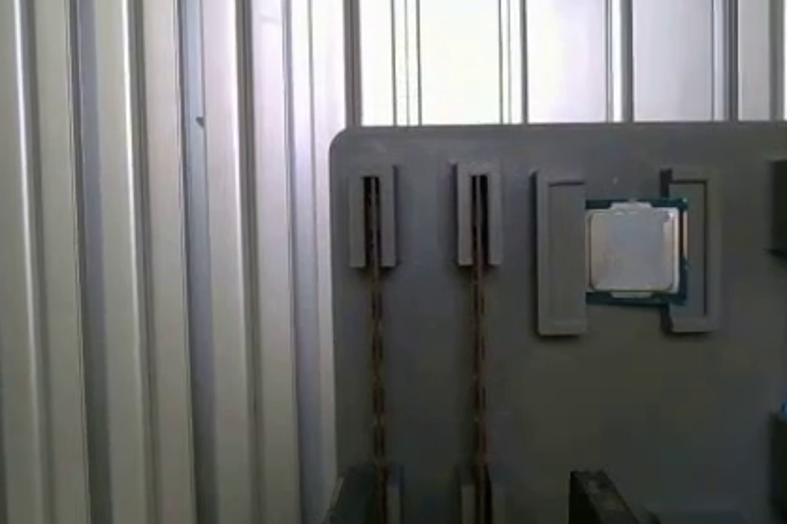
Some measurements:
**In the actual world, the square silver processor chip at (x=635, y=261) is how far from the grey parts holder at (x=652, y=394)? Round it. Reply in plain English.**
A string stretched from the square silver processor chip at (x=635, y=261) to the grey parts holder at (x=652, y=394) would measure 5 cm.

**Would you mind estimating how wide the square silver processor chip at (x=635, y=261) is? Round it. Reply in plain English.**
The square silver processor chip at (x=635, y=261) is approximately 3 cm in width.

